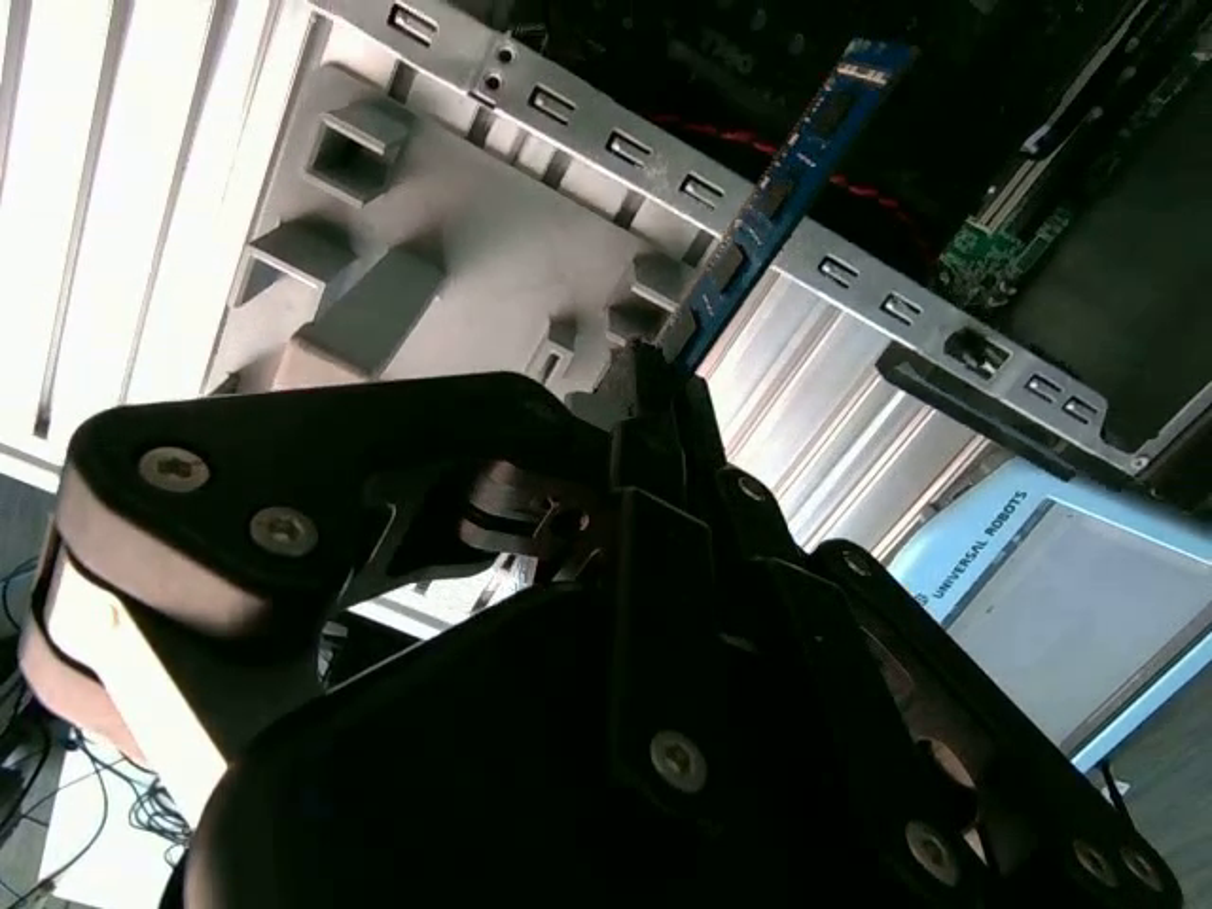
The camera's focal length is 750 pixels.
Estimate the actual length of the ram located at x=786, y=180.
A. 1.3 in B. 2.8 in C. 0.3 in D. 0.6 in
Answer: B
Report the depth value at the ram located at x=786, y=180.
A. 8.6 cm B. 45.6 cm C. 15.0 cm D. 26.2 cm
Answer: C
